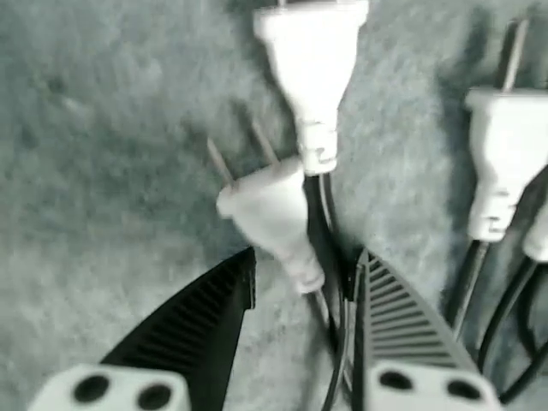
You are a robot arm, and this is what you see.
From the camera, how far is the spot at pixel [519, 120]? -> It's roughly 9.9 cm from the lens.
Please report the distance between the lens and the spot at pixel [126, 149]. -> It's 11.0 cm away.
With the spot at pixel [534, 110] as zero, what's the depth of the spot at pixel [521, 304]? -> The spot at pixel [521, 304] is 3.2 cm farther back.
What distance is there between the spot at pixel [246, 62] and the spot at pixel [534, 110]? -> Approximately 7.4 cm.
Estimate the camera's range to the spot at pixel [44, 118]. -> Approximately 10.6 cm.
